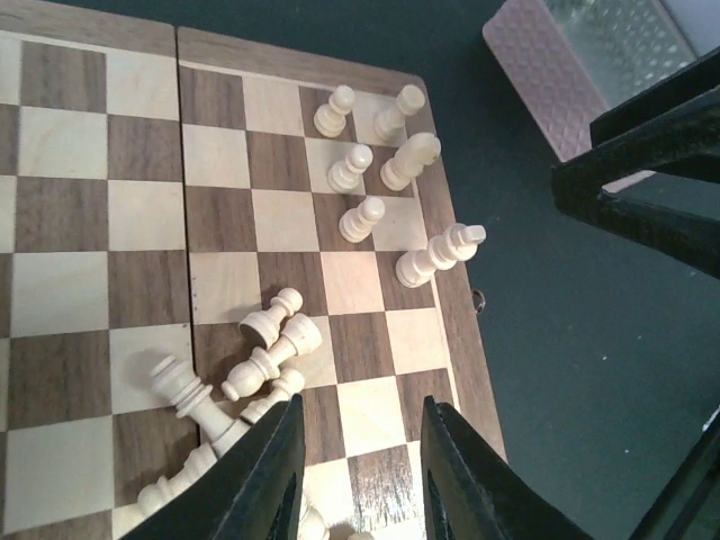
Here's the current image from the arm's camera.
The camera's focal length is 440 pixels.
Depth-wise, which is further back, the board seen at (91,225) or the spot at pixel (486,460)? the board seen at (91,225)
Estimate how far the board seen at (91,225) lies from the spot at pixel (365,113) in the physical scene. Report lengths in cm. 14.8 centimetres
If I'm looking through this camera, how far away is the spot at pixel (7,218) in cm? 15.9 centimetres
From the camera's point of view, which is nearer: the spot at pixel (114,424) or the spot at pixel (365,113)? the spot at pixel (114,424)
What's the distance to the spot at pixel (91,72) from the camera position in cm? 18.7 centimetres
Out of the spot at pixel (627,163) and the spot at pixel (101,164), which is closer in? the spot at pixel (627,163)
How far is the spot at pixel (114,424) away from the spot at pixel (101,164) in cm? 10.2 centimetres
